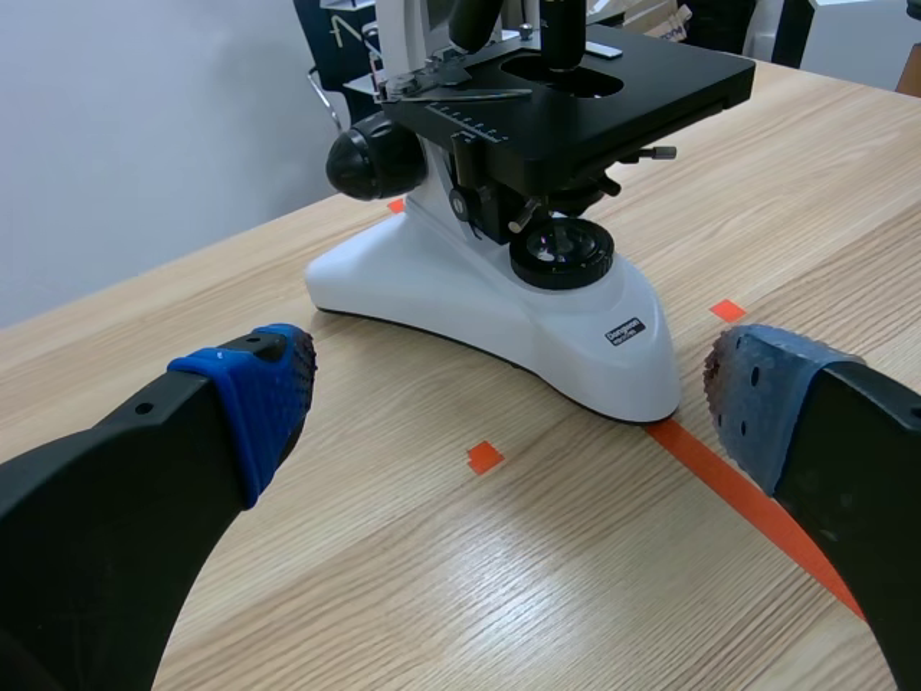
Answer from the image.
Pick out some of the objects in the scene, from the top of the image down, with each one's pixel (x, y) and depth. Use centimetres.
1. white and black microscope: [498, 148]; 24.5 cm
2. orange tape: [726, 310]; 41.9 cm
3. orange tape: [484, 457]; 35.2 cm
4. orange tape: [763, 513]; 30.4 cm

